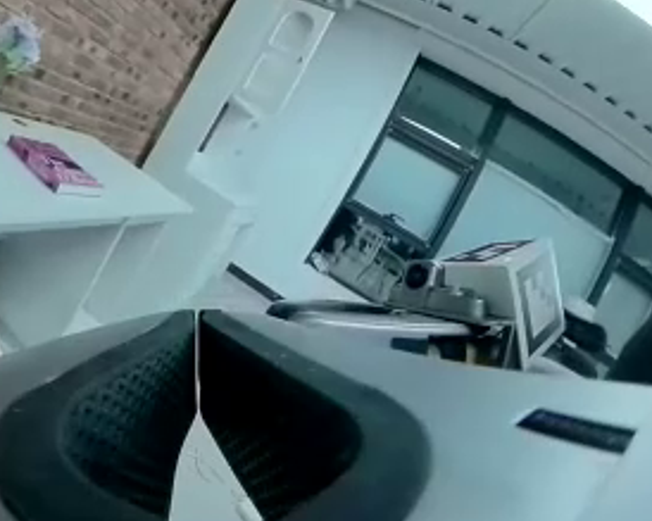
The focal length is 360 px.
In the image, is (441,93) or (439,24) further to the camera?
(441,93)

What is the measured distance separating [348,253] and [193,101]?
221.3 cm

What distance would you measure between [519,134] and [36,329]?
419.5 centimetres

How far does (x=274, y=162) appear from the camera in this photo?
3.079 m

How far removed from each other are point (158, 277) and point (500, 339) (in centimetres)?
204.7

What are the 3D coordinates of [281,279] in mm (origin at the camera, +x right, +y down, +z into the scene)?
(-384, 176, 3331)

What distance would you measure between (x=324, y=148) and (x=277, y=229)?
0.827 meters

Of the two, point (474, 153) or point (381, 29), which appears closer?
point (381, 29)

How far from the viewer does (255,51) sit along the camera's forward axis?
175.4 centimetres

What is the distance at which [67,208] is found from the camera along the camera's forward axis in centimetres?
65.5

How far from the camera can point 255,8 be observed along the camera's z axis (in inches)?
67.33

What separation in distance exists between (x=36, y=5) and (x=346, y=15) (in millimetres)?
2890

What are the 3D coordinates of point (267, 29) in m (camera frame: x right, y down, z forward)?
(-0.261, -1.277, 1.729)

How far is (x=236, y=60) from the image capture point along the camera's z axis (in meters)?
1.768

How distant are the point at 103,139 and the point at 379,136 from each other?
2601 millimetres

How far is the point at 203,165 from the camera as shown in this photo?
2.142m

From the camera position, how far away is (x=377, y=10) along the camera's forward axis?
2.891m

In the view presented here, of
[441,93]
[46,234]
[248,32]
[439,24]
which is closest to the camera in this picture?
[46,234]

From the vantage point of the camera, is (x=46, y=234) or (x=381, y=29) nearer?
(x=46, y=234)

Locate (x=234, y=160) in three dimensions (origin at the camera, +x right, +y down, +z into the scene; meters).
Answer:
(-0.680, -0.750, 2.633)

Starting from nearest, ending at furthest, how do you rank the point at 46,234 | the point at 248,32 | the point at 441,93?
the point at 46,234 → the point at 248,32 → the point at 441,93

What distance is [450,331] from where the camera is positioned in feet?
0.715

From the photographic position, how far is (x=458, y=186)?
359.7cm
